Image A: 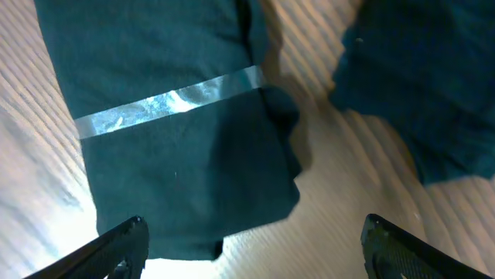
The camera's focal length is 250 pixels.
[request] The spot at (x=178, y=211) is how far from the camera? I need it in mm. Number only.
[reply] 143
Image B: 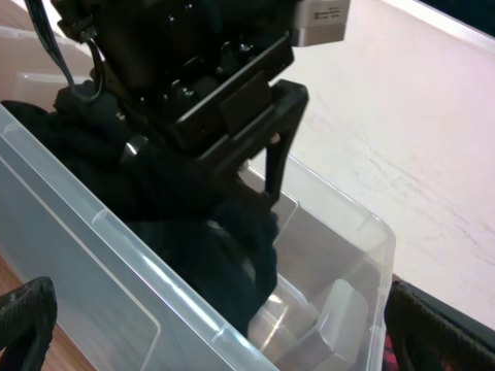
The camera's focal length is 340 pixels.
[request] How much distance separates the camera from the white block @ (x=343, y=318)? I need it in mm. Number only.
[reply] 255
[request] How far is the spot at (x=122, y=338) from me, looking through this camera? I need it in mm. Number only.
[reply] 197
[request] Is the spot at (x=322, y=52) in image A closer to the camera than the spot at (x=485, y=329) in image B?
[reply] No
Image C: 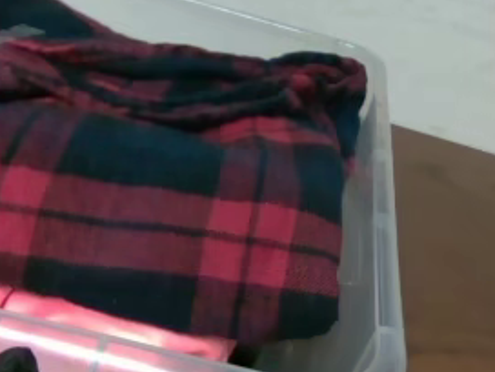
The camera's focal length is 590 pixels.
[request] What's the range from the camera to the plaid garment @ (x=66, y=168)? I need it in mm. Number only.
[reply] 196
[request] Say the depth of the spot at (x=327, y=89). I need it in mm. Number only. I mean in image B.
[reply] 615
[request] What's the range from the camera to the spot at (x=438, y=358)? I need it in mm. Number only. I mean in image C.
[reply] 341
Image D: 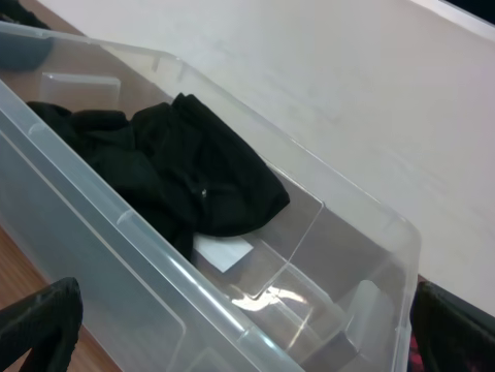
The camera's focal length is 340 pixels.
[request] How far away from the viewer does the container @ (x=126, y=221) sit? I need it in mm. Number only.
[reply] 174
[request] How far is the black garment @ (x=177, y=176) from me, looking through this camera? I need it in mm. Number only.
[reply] 320
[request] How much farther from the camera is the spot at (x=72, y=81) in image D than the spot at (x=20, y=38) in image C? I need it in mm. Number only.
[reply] 75
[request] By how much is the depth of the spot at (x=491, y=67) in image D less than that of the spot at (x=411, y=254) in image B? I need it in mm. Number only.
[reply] 143
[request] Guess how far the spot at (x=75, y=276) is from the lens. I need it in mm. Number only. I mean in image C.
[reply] 188
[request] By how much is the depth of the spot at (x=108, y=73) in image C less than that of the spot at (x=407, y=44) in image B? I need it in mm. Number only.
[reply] 286
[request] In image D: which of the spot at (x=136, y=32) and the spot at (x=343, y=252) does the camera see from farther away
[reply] spot at (x=136, y=32)
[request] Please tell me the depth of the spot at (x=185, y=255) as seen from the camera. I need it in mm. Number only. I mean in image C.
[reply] 188
